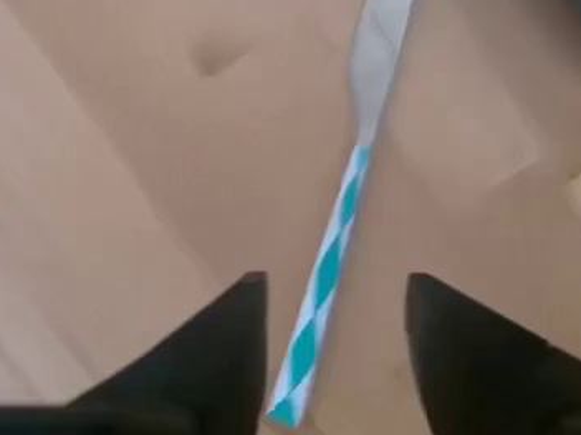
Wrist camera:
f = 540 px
How far off is the blade near x=389, y=0 from the fingertips in each gripper direction? -> right: 28 millimetres, up: 56 millimetres and forward: 121 millimetres
